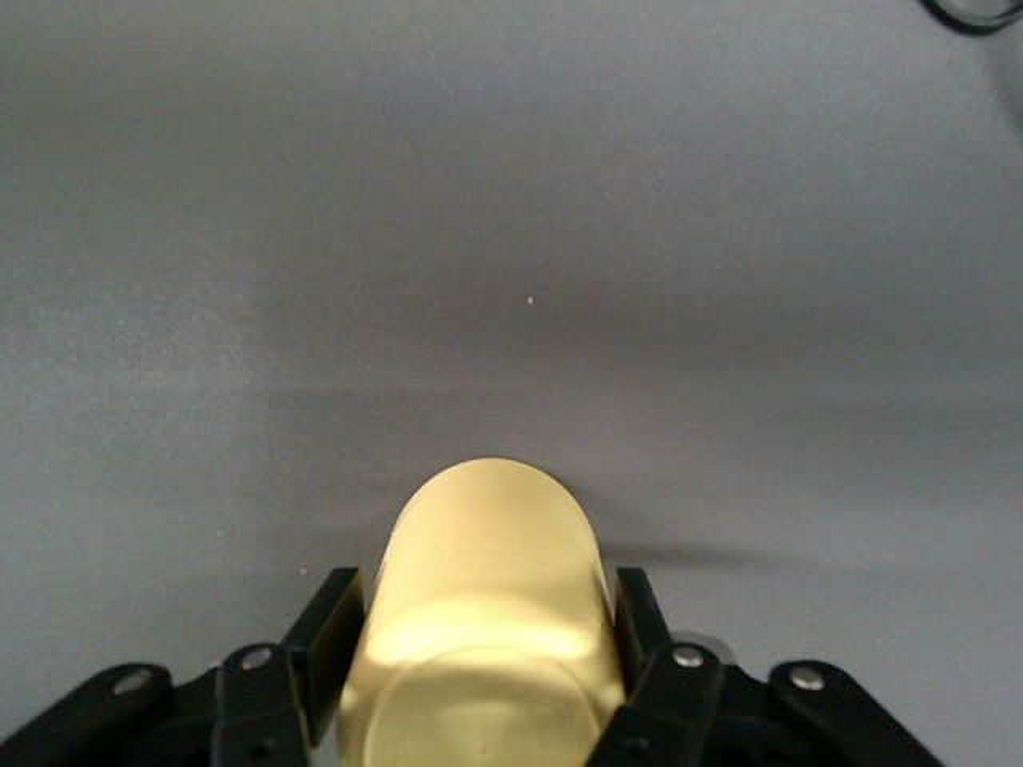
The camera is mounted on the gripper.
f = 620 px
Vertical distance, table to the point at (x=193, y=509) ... 0 cm
